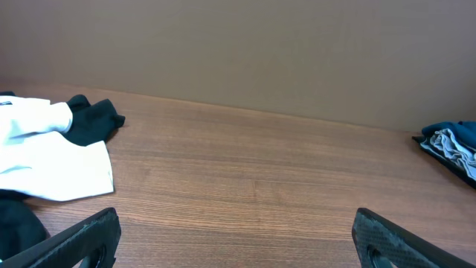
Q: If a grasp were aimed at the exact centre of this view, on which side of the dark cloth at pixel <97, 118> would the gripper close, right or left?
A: right
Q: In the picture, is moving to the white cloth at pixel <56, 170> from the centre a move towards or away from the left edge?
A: towards
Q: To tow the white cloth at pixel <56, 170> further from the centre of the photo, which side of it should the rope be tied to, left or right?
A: left
